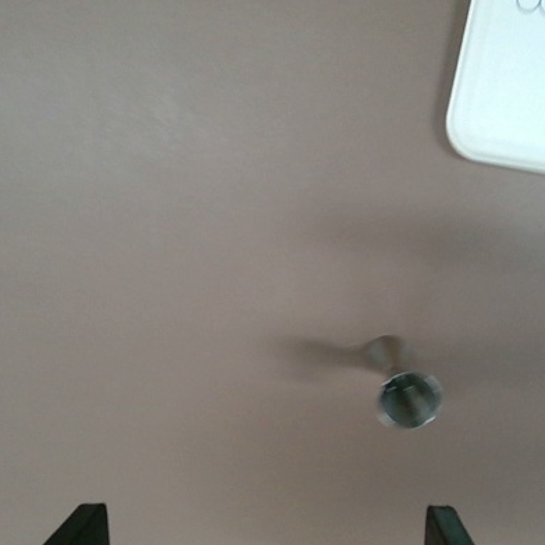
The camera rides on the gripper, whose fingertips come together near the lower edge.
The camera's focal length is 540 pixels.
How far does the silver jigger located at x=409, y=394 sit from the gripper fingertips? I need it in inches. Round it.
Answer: Distance is 11 inches.
